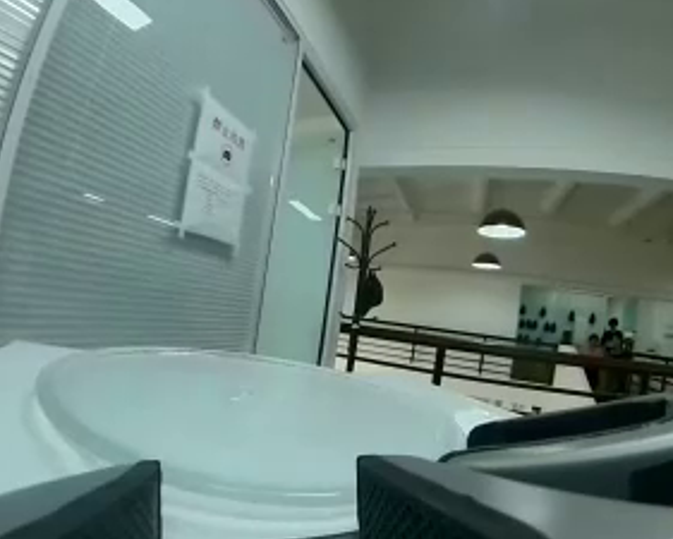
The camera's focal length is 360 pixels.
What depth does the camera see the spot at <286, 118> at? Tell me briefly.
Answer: 1.5 meters.
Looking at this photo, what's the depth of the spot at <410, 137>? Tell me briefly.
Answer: Approximately 2.4 meters.
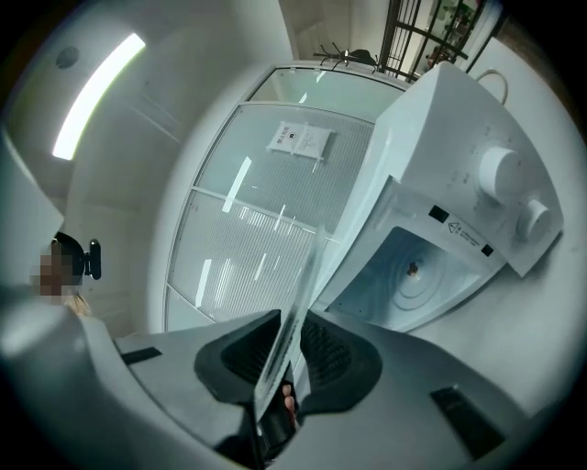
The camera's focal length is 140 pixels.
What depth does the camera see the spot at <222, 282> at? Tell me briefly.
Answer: 1.0 meters.
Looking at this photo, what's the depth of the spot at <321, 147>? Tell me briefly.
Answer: Approximately 0.9 meters.
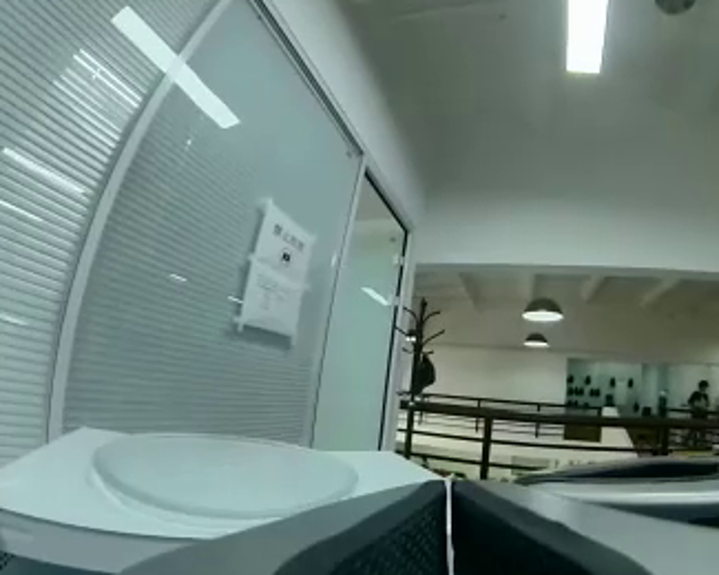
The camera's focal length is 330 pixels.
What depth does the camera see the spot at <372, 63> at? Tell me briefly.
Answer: 1.9 meters.
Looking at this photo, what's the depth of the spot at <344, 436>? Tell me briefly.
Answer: Approximately 1.8 meters.
